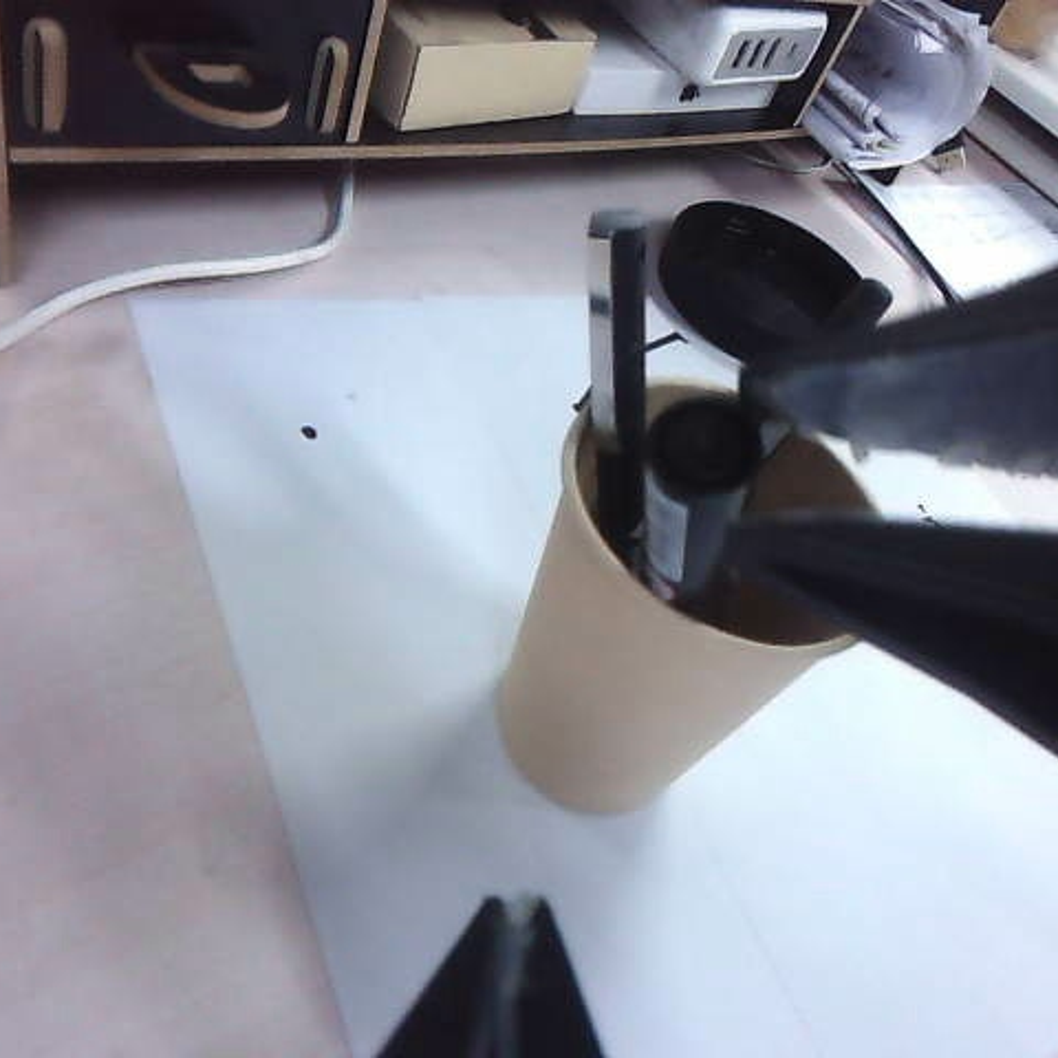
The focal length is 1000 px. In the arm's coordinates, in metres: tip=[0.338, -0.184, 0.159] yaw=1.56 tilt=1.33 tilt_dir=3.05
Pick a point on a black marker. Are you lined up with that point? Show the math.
Black marker: pixel (616, 230)
Going straight down, the gripper lands: below the image
Error right in the image ~ 0.004 m
Error up in the image ~ 0.130 m
Image right, in the arm's axes = (cos(yaw), sin(yaw)) = (cos(1.56), sin(1.56)) = (0.011, 1.000)
Image up, in the arm's axes = (-sin(yaw), cos(yaw)) = (-1.000, 0.011)
Move = error right * image right + error up * image up = 0.004 * (0.011, 1.000) + 0.130 * (-1.000, 0.011) = (-0.130, 0.005) m
New position = tip + move = (0.338, -0.184) + (-0.130, 0.005) = (0.208, -0.179) m
Length of the move = sqrt((-0.130)**2 + 0.005**2) = 0.130 m
Lined up (within 0.02 m)? 0.130 >= 0.02, so no
